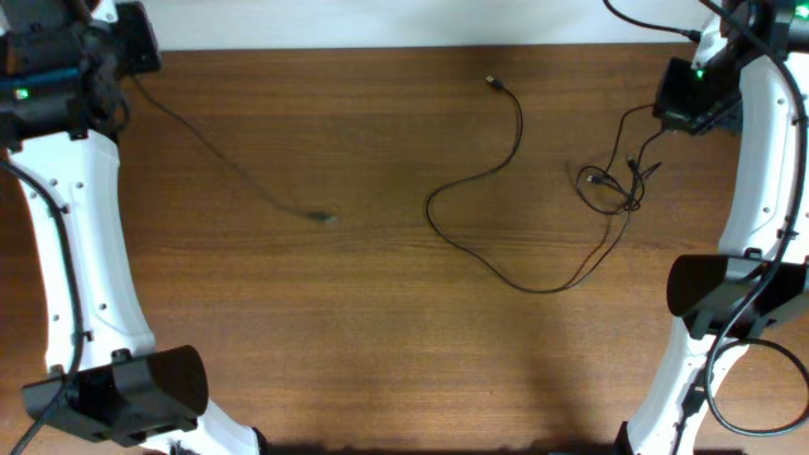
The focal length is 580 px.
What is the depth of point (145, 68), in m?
0.615
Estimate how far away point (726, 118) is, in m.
0.670
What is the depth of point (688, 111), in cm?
67.0
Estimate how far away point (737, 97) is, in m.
0.609
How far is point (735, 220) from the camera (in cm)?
52.4
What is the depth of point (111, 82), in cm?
49.0
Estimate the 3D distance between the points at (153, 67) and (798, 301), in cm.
66.3
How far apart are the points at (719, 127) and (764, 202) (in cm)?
20.8
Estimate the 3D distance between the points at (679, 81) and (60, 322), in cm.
67.3
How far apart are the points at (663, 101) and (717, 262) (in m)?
0.244
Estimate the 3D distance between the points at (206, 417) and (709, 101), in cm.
62.6
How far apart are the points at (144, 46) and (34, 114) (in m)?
0.194
